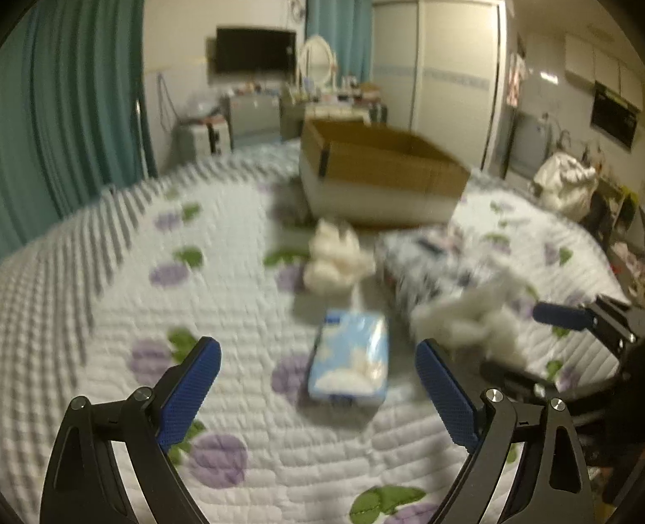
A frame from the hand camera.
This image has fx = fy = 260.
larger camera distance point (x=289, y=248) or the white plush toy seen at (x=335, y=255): Point (x=289, y=248)
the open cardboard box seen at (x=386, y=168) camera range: 27cm
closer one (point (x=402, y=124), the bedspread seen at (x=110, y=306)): The bedspread seen at (x=110, y=306)
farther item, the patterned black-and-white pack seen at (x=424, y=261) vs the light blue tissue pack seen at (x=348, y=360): The patterned black-and-white pack
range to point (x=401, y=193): 30cm
